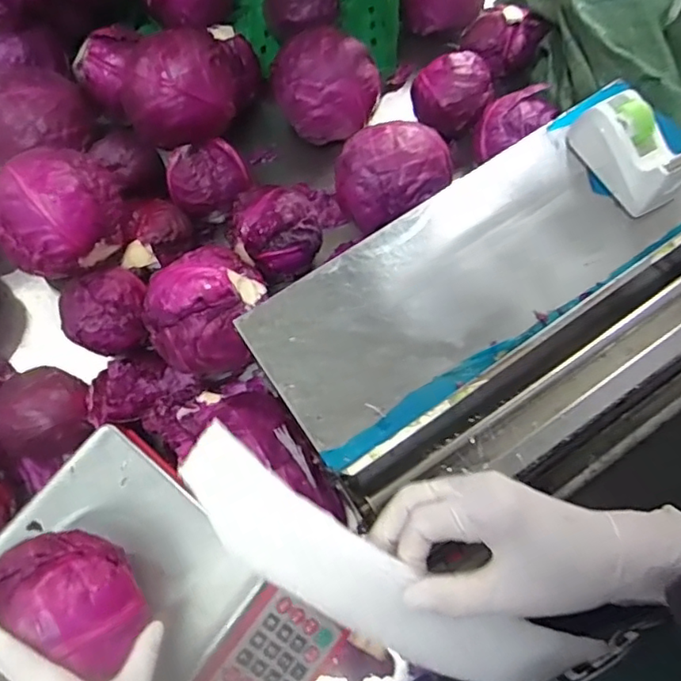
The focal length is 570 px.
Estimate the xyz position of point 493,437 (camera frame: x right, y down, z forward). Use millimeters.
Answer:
(131, 83, 497)

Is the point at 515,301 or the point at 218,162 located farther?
the point at 218,162

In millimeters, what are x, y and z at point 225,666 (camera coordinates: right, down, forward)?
(-102, 288, 514)

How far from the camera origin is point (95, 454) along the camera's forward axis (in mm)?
553

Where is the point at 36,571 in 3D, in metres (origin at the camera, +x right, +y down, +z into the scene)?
(-0.216, 0.164, 0.408)

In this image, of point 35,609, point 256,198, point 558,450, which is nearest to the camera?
point 35,609

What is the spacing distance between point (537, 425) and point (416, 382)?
0.108 meters

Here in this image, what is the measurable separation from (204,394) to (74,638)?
0.928 ft

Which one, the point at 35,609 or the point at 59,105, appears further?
the point at 59,105

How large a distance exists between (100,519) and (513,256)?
458 millimetres

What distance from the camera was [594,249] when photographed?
21.42 inches

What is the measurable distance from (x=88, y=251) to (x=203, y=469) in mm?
355

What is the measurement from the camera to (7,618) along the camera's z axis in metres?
0.386

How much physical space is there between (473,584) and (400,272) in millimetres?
315

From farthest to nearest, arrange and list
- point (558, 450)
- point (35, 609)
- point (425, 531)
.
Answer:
point (558, 450) → point (35, 609) → point (425, 531)

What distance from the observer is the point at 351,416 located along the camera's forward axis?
504 millimetres

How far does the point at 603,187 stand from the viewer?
0.565m

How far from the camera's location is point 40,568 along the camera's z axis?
0.411 meters

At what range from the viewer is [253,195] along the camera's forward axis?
0.666 meters

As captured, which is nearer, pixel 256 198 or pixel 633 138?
pixel 633 138

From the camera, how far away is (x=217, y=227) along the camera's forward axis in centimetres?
73.8

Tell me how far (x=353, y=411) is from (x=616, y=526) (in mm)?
233

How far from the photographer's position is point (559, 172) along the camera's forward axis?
0.573 m
